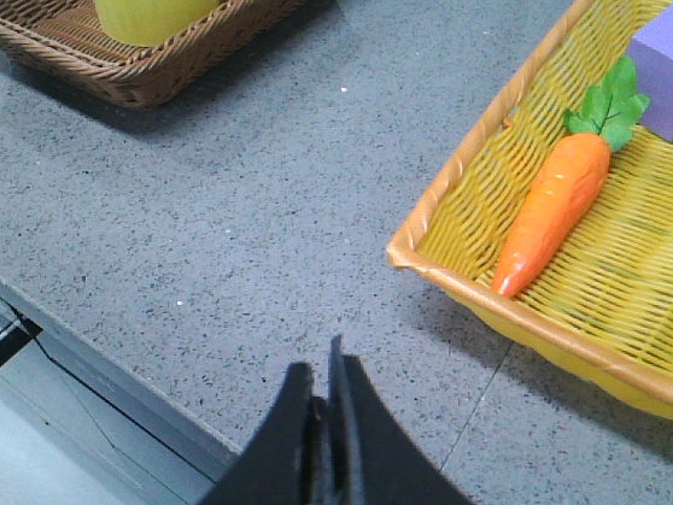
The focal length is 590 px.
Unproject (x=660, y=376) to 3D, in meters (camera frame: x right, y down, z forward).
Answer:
(0.134, 0.051, 0.254)

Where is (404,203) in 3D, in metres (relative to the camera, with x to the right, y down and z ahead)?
(0.047, -0.034, 0.412)

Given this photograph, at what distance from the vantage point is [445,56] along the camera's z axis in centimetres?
52.6

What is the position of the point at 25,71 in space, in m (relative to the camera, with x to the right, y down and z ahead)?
(-0.274, -0.160, 0.516)

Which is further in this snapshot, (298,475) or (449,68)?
(449,68)

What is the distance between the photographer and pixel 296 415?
0.297ft

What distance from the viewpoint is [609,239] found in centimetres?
38.0

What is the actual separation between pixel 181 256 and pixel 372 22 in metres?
0.32

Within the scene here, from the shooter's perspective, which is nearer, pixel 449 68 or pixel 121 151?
pixel 121 151

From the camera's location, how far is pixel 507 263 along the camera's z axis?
342mm

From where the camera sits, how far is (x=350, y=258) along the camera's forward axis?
0.38m

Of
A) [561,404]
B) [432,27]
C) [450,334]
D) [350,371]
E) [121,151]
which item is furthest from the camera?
[432,27]

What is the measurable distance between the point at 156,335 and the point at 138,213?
0.10m

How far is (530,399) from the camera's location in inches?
12.61

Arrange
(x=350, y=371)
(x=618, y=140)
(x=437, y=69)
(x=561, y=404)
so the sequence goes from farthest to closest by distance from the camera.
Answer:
(x=437, y=69)
(x=618, y=140)
(x=561, y=404)
(x=350, y=371)

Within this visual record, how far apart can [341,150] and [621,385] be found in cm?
25.7

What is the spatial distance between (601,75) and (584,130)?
0.08m

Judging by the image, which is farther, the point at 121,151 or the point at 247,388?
the point at 121,151

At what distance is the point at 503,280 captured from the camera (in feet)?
1.11

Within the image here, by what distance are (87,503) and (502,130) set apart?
1.00 meters

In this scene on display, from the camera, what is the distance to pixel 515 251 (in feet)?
1.13

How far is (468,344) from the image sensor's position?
1.119ft

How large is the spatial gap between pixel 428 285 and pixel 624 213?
5.48 inches
